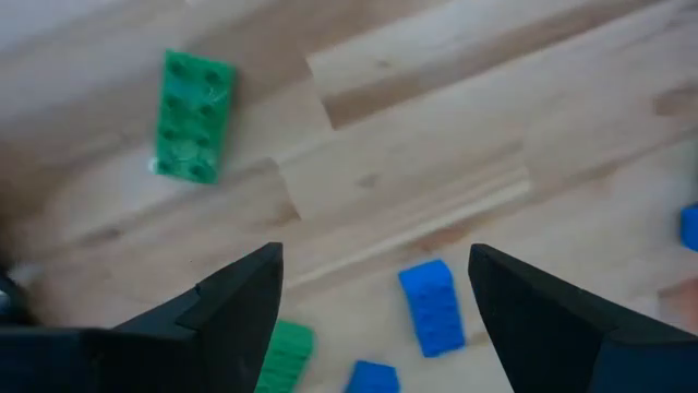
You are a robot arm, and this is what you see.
Question: Told to pick the object farther left in the photo, which should the robot choose: the blue block at (428, 278) or the green block at (197, 78)?
Answer: the green block

Question: Would the green block at (197, 78) mostly fit inside a crop of the image's right half?
Answer: no

Question: Reading the picture upward from its lower edge, which comes last, the blue block at (428, 278) or the green block at (197, 78)?
Answer: the green block

